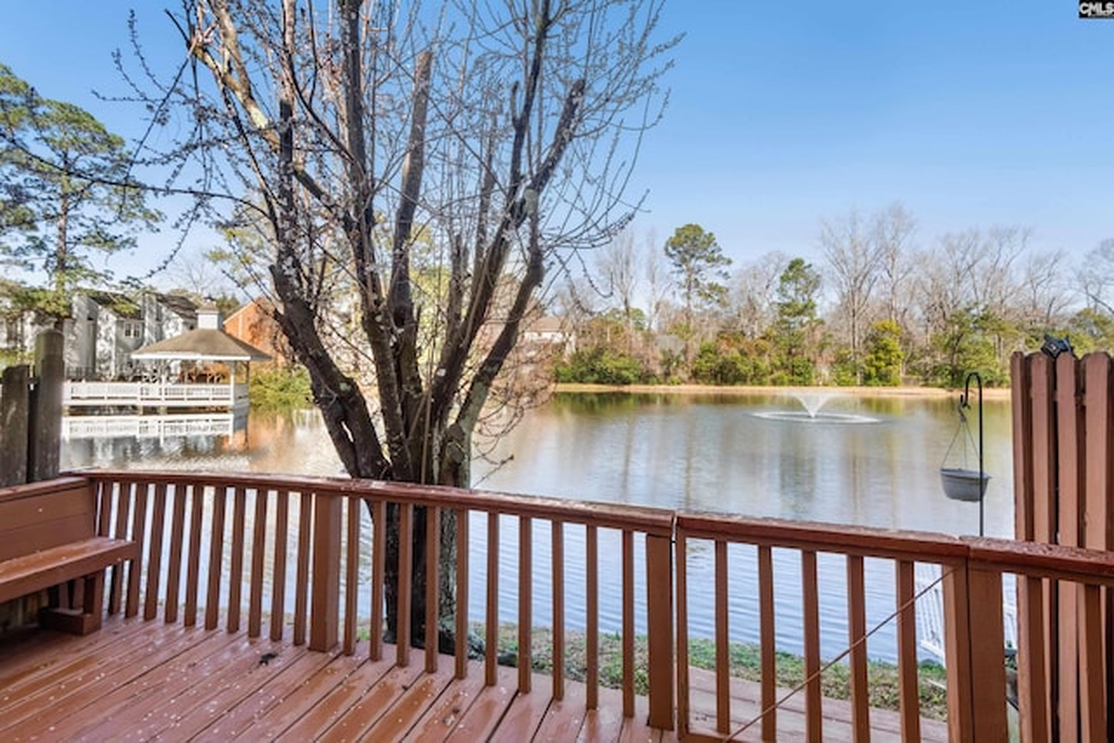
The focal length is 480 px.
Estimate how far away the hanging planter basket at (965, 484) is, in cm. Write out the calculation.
Opposite edges: (939, 471), (990, 479)
Physical size: about 33.1 cm
Size in the image = sqrt((990 - 939)^2 + (479 - 471)^2) = 52 px
Depth = focal length * physical size / size in the image = 480 * 33.1 / 52 = 305.5 cm
